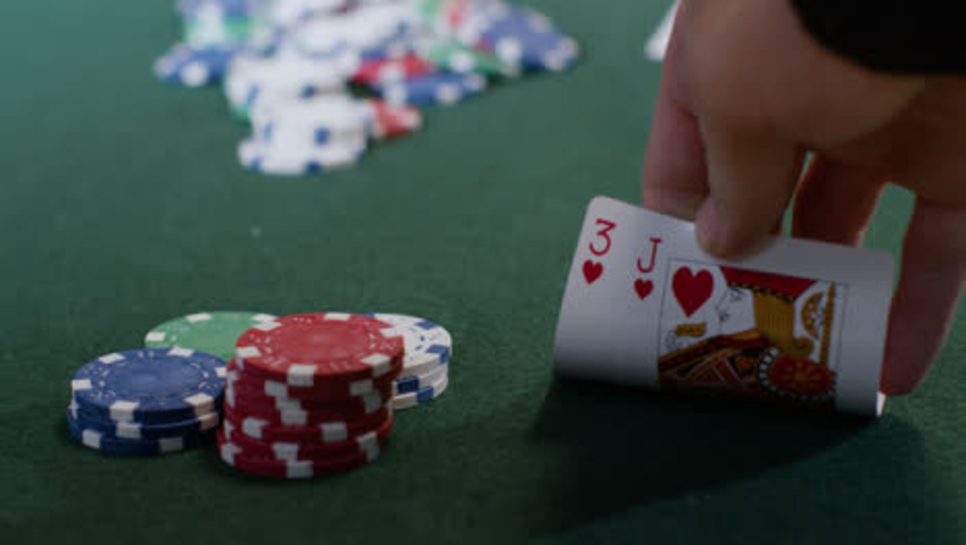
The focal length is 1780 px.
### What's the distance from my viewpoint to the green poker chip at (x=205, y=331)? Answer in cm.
47.0

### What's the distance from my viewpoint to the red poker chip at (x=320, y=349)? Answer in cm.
40.8

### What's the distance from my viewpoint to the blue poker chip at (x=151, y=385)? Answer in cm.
42.4

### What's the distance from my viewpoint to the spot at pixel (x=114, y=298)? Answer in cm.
51.2

